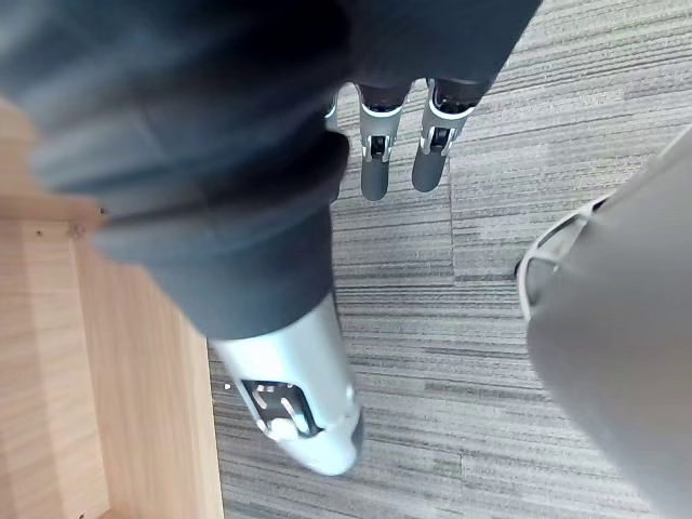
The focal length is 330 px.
### Pixel (433,61) and pixel (643,390): which is further from the camera?
pixel (643,390)

### Which is nearer to the camera, would you say: pixel (616,295) or pixel (559,56)?
pixel (616,295)

### Tell me how far into the scene pixel (553,178) sits, measured from the camera.
roughly 488 millimetres

### Checking: how far is pixel (559,56) from pixel (433,61)?
roughly 553 millimetres

### Does the gap between the lens and pixel (596,141) exceed 1100 millimetres? (yes/no)
no

